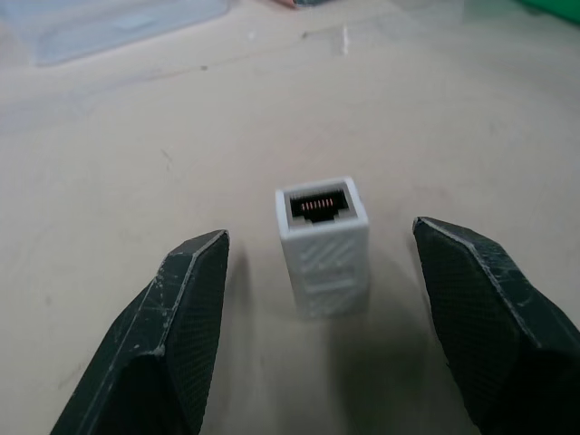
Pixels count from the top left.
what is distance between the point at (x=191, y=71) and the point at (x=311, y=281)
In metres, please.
About 0.189 m, straight-line.
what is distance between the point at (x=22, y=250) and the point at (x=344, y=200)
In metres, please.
About 0.123 m, straight-line.
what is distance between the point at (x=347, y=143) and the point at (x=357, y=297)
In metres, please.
About 0.076 m, straight-line.
